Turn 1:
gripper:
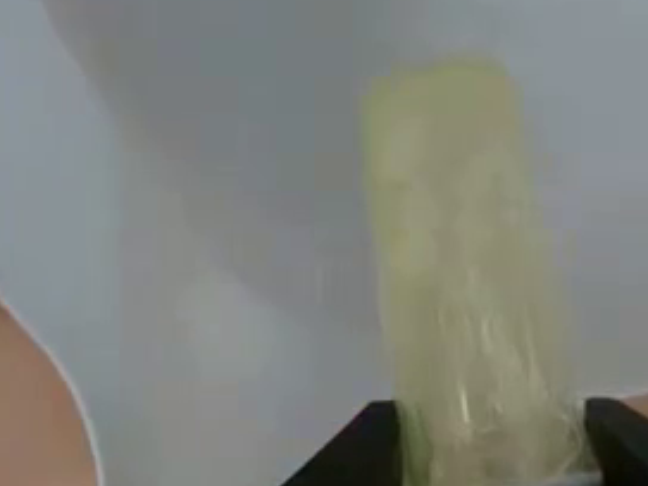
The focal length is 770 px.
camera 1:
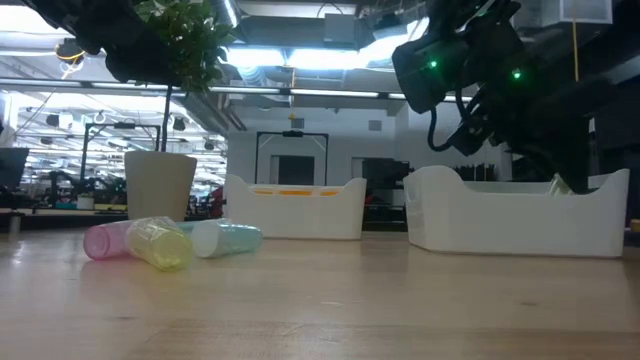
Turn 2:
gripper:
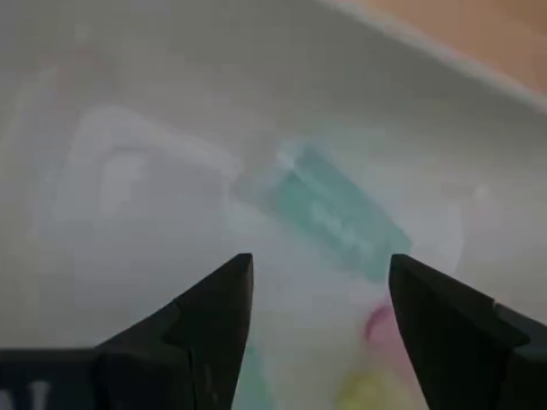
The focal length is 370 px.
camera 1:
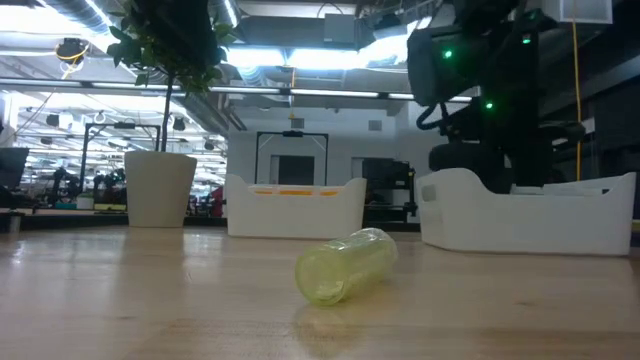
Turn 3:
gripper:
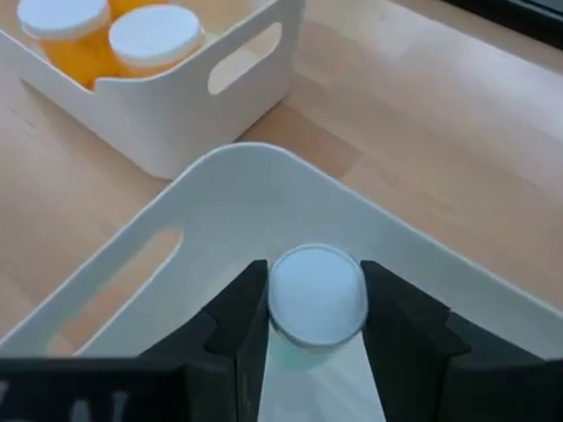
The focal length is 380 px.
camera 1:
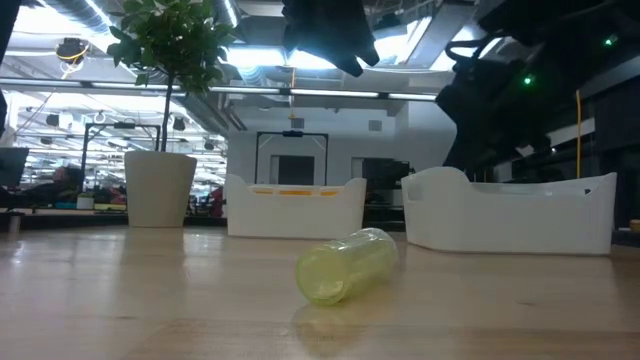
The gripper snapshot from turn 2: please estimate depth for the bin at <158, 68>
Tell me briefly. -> 13.2 centimetres from the camera.
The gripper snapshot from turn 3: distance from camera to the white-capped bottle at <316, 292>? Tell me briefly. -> The camera is 9.8 centimetres from the white-capped bottle at <316, 292>.
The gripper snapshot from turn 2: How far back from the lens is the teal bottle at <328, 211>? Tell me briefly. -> The camera is 15.0 centimetres from the teal bottle at <328, 211>.
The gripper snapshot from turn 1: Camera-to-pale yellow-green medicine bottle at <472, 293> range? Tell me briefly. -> Looks like 9.8 centimetres.
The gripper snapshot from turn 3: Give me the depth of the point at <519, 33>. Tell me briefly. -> I'd estimate 31.7 centimetres.
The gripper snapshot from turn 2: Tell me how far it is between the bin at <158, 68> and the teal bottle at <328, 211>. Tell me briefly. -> I'd say 8.2 centimetres.
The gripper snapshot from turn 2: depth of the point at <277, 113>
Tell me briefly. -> Roughly 14.3 centimetres.
